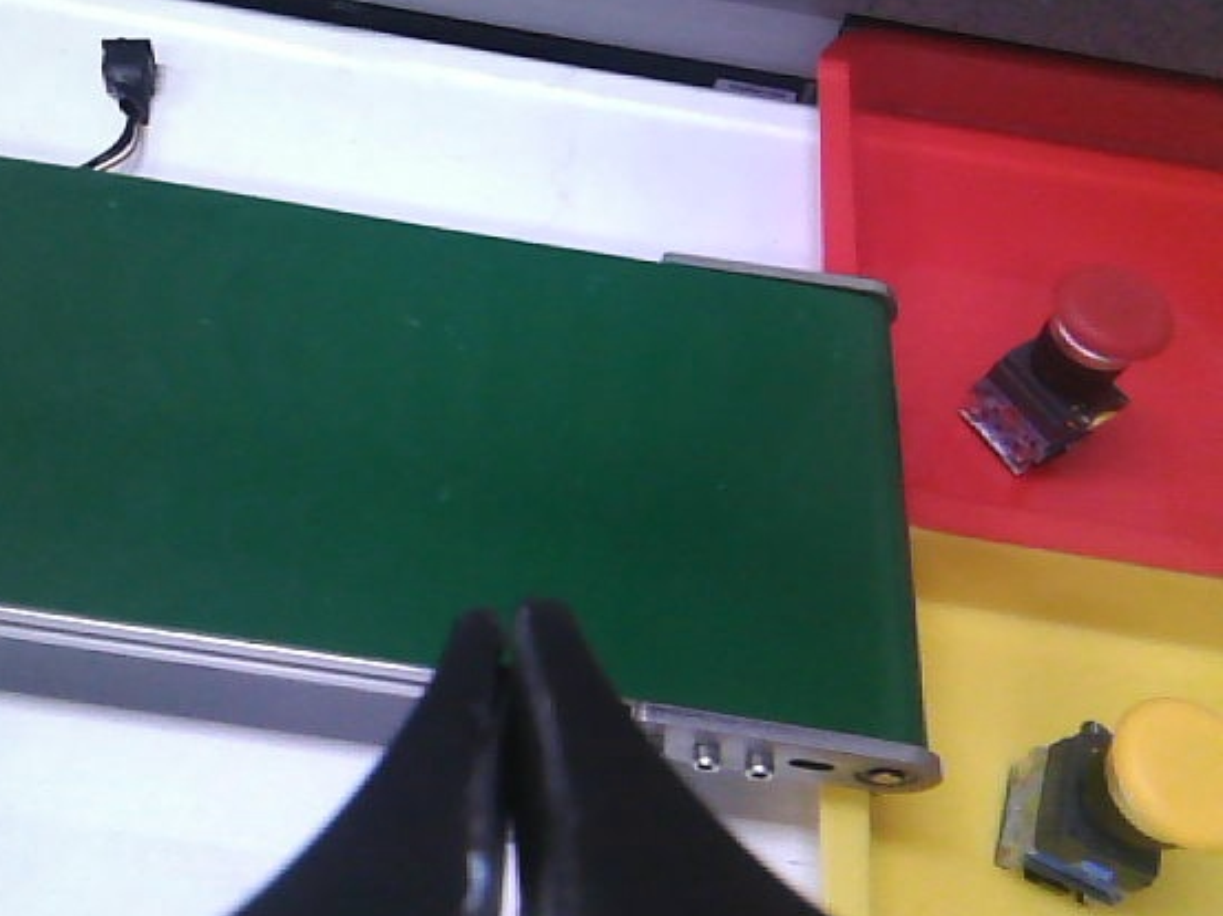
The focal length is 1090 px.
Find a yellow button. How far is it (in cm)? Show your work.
Pixel: (1166, 753)
Edges: (1164, 700), (1164, 841)
Size in the image = 841 − 700 = 141 px
True size ≈ 3.5 cm
Distance from the camera = focal length × true size ÷ size in the image = 1090 × 3.5 ÷ 141 = 27.1 cm
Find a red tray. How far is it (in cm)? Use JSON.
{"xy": [985, 167], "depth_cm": 50.0}
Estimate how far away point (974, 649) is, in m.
0.366
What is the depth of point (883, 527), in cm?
31.1
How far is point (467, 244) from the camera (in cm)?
35.4
